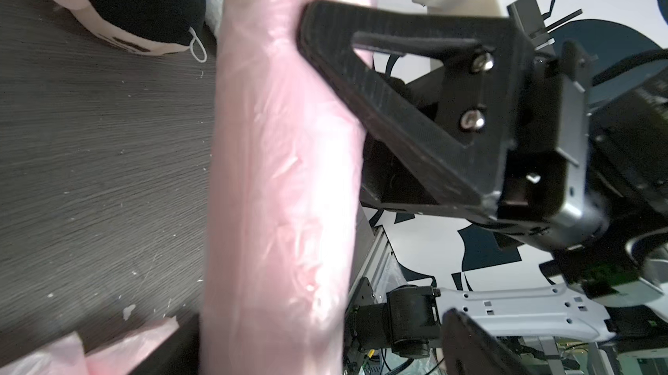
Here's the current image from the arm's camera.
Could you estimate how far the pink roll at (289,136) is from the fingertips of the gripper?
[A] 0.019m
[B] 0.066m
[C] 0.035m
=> [B]
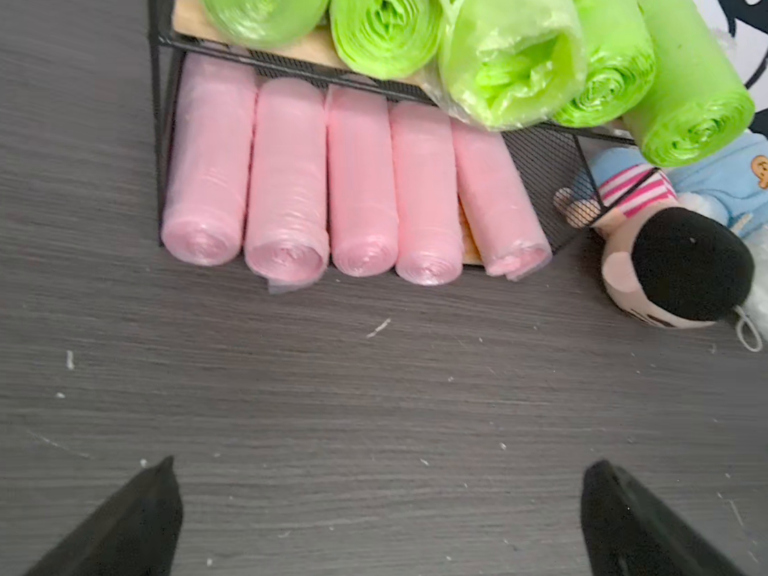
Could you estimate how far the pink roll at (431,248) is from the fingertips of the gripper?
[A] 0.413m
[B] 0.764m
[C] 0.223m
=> [C]
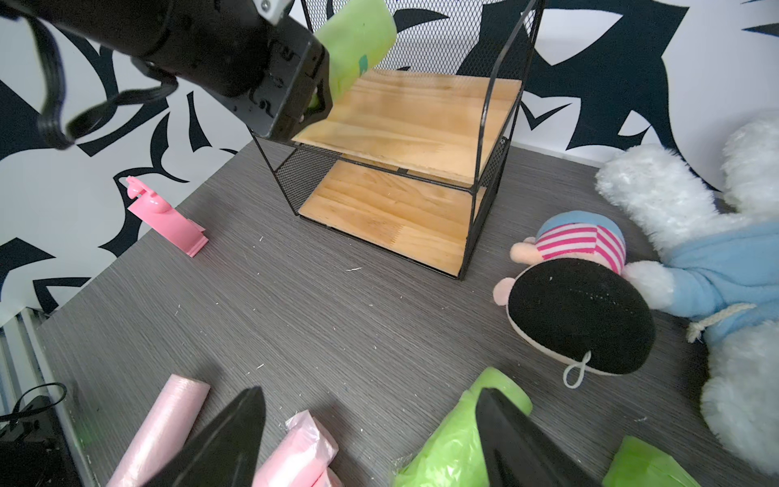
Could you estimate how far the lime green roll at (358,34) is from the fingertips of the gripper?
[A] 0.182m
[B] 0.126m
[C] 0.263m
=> [C]
